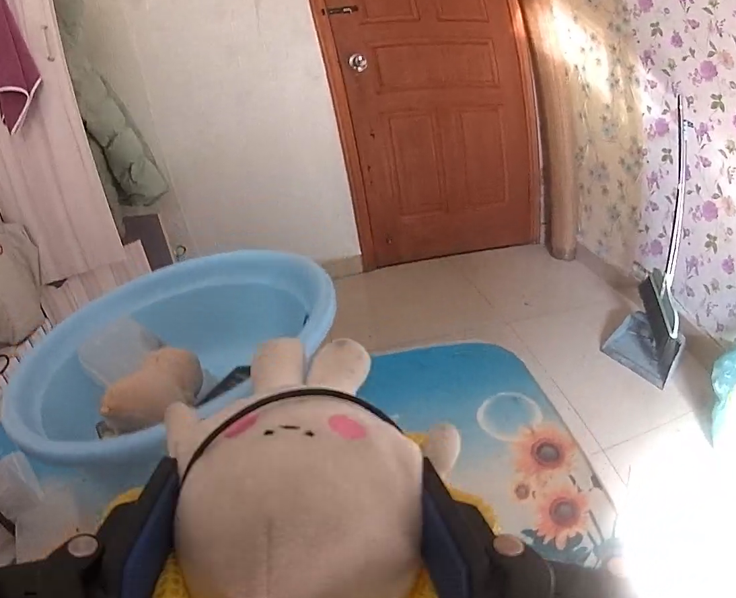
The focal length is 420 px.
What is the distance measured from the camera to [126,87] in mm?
1249

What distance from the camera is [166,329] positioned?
355 millimetres

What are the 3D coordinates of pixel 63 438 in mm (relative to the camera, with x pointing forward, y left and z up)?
(220, 212, -94)

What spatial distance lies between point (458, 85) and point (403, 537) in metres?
1.766

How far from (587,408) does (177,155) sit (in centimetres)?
164.1

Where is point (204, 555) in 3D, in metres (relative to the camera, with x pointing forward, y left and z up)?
(0.076, 0.036, -0.059)

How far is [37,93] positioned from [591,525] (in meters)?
1.151

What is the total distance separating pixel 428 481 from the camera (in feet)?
0.332

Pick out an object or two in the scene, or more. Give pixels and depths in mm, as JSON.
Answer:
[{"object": "cream plush rabbit", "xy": [294, 508], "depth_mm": 80}]

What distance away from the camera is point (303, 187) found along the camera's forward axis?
161.5cm

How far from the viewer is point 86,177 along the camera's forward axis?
29.86 inches

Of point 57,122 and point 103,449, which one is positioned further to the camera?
point 57,122

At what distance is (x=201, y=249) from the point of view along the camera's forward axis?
5.355 feet

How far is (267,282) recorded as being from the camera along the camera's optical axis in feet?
1.128

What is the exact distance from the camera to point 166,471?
9.4 cm

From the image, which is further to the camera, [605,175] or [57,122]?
[605,175]

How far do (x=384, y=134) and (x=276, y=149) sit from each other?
0.432 meters

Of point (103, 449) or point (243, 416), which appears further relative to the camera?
point (103, 449)
